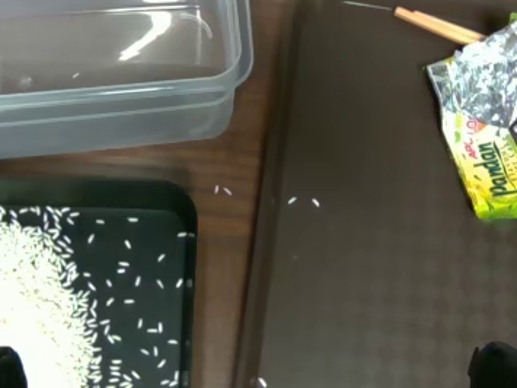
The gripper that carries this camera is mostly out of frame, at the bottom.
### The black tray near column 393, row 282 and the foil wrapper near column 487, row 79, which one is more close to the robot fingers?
black tray

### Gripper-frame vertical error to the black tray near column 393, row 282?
down by 12.0 cm

